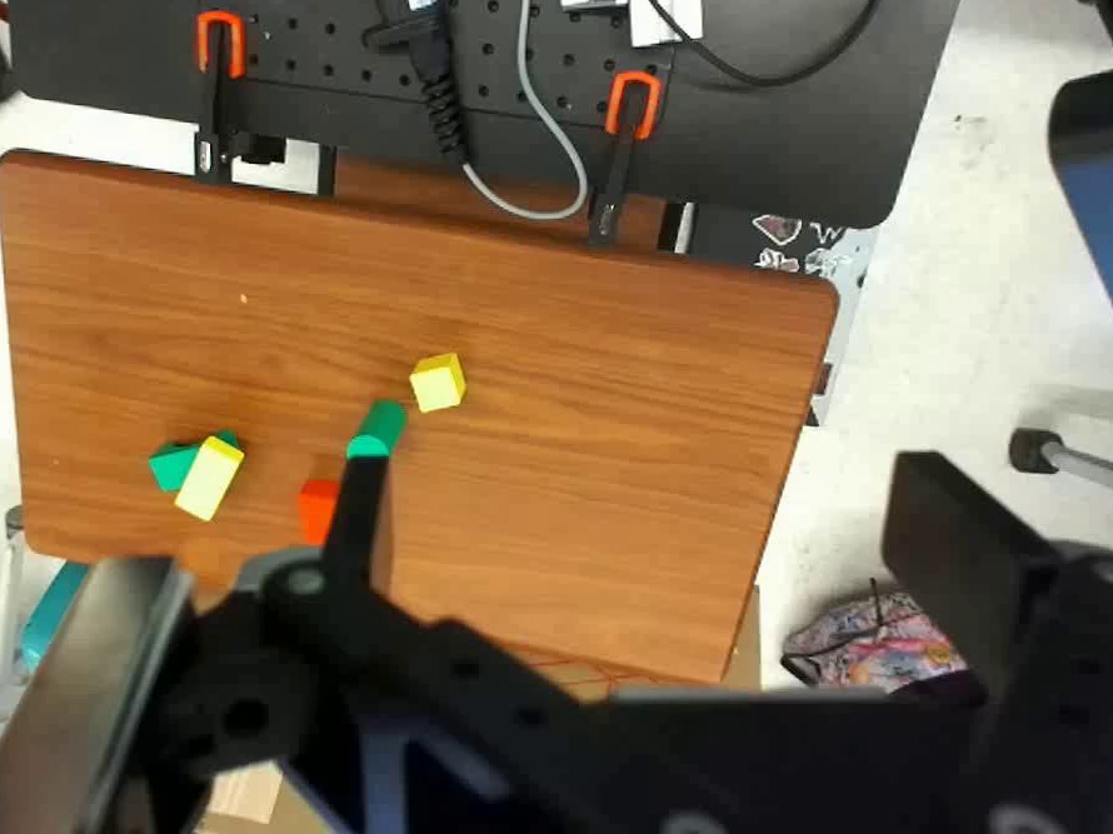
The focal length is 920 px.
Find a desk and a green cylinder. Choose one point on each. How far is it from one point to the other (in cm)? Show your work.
Desk: at (588, 508), depth ≈ 69.2 cm
Green cylinder: at (379, 425), depth ≈ 65.3 cm
Gap across the image ≈ 16.6 cm
Depth gap = 69.2 − 65.3 = 3.9 cm
Total distance = √(gap across the image² + depth gap²) = √(16.6² + 3.9²) = 17.1 cm
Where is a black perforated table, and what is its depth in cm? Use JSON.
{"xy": [490, 58], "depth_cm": 57.5}
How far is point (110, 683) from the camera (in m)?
0.093
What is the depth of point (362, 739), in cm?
9.7
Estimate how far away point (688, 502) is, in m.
0.676
